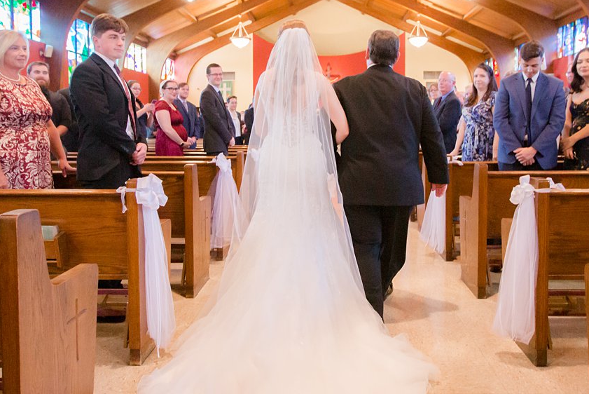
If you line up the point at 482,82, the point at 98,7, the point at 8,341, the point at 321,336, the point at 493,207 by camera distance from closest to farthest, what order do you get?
the point at 8,341 → the point at 321,336 → the point at 493,207 → the point at 482,82 → the point at 98,7

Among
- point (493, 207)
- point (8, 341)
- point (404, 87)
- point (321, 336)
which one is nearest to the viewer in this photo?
point (8, 341)

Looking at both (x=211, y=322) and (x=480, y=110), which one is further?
(x=480, y=110)

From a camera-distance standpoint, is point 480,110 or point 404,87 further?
point 480,110

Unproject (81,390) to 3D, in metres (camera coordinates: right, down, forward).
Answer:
(-0.68, 0.61, 1.79)

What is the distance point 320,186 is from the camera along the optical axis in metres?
2.18

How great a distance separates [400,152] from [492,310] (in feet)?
3.72

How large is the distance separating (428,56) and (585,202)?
14834 millimetres

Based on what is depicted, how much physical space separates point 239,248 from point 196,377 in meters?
0.52

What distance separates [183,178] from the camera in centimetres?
309

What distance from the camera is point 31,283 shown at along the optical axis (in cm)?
144

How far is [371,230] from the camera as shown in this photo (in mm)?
2536

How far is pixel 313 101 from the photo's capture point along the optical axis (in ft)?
7.12

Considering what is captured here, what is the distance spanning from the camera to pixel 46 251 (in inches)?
87.1

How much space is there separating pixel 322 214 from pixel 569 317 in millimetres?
1648

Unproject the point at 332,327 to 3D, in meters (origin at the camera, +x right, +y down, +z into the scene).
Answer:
(0.15, 0.49, 2.04)

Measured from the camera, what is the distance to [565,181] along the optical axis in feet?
8.96

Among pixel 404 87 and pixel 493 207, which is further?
pixel 493 207

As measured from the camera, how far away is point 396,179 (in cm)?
242

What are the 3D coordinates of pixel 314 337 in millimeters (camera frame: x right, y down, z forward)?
(77, 510, 1975)

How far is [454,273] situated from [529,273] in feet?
4.54

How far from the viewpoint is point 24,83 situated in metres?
2.47

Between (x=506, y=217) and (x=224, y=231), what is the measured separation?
6.88ft
